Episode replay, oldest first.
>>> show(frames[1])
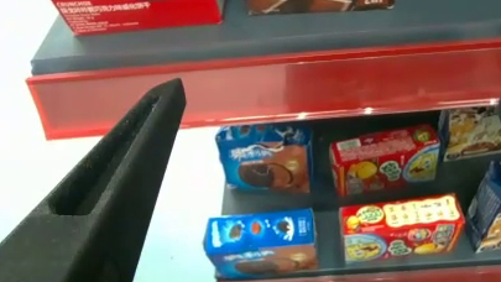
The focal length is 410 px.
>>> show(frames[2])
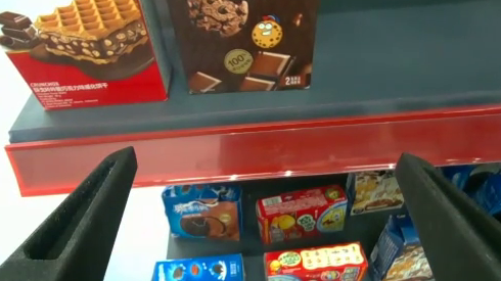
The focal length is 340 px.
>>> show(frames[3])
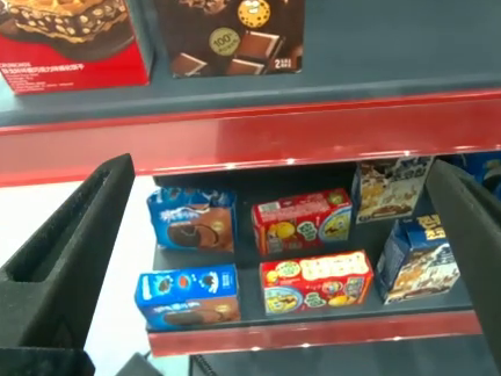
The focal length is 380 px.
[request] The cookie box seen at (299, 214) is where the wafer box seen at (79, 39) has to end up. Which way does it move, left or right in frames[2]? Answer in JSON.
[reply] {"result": "right"}
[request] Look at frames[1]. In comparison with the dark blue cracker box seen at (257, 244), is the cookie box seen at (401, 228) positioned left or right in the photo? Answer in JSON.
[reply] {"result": "right"}
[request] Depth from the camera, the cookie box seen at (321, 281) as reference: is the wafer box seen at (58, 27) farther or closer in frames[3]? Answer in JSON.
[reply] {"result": "closer"}
